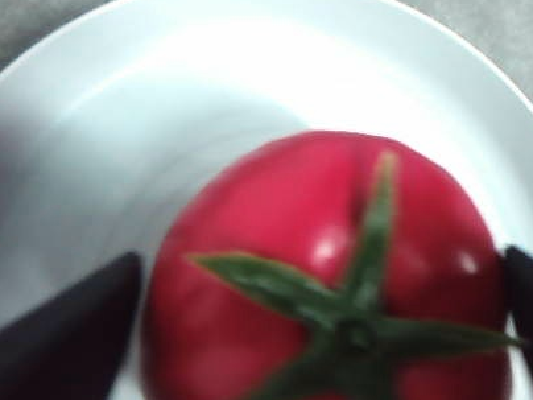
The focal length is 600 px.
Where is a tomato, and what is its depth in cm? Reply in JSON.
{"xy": [309, 358], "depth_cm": 9.0}
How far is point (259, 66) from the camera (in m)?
0.181
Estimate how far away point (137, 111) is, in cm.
16.8
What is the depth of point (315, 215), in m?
0.100
